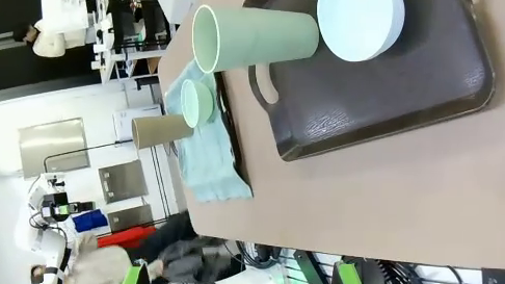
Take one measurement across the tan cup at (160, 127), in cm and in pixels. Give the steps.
Physical size ≈ 7.2 cm
Edge pixels: (158, 116), (165, 143)
Apparent size = √((165 - 158)² + (143 - 116)²) = 28 px
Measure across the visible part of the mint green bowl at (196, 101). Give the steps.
Physical size ≈ 9.8 cm
Edge pixels: (197, 81), (197, 125)
Apparent size = 125 - 81 = 44 px
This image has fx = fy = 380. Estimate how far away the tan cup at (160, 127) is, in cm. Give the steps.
Depth = focal length · physical size / apparent size = 380 · 7.2 / 28 = 97.7 cm
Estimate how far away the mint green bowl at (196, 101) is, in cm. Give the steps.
Depth = focal length · physical size / apparent size = 380 · 9.8 / 44 = 84.6 cm
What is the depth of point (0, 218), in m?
3.827
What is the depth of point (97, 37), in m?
3.257
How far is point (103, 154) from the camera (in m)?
4.394
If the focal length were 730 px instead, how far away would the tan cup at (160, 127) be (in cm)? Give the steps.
Depth = focal length · physical size / apparent size = 730 · 7.2 / 28 = 187.7 cm
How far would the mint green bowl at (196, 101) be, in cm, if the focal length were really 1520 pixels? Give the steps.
Depth = focal length · physical size / apparent size = 1520 · 9.8 / 44 = 338.5 cm
